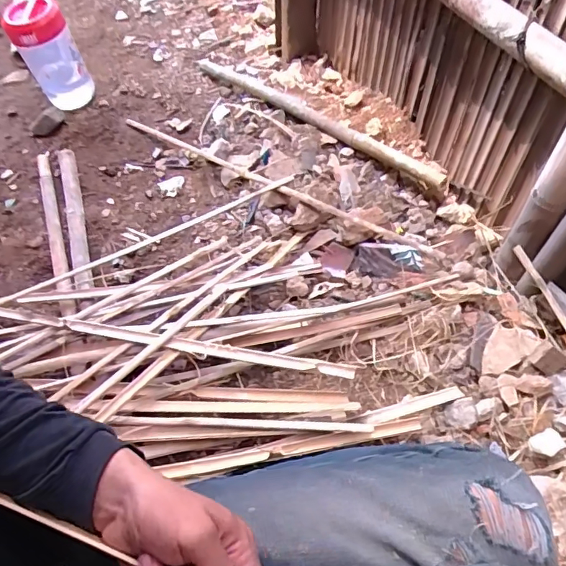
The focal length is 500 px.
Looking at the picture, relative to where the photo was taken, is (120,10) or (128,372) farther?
(120,10)

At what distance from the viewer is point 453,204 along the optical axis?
112.3 cm

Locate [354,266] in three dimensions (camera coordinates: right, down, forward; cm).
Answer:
(15.4, -3.5, 107.6)

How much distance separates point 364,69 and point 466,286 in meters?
0.701

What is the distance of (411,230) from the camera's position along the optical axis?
1076mm

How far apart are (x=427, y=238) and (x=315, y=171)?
319mm

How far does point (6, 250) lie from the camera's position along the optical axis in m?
1.165

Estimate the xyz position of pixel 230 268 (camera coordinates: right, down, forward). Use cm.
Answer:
(-11.4, -3.2, 106.2)

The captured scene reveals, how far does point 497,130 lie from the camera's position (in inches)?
39.90

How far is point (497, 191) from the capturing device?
1.057 meters

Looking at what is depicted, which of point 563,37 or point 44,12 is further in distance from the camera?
point 44,12

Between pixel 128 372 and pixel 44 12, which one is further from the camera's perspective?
pixel 44 12

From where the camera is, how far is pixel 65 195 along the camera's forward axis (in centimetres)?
124.8

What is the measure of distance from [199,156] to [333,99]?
0.402 metres

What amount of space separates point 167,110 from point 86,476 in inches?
52.46

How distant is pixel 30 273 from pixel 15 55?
93.7 centimetres

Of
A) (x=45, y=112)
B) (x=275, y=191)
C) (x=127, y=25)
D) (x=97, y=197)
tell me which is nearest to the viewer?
(x=275, y=191)

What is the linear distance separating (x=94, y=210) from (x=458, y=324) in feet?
2.967

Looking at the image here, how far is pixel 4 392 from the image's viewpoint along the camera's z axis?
0.404 metres

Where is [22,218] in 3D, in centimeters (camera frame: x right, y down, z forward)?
(-65.7, -16.3, 123.4)

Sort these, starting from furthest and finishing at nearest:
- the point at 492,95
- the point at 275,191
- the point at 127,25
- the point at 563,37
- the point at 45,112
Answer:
the point at 127,25 → the point at 45,112 → the point at 275,191 → the point at 492,95 → the point at 563,37

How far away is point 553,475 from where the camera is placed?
30.65 inches

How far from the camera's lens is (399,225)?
3.593ft
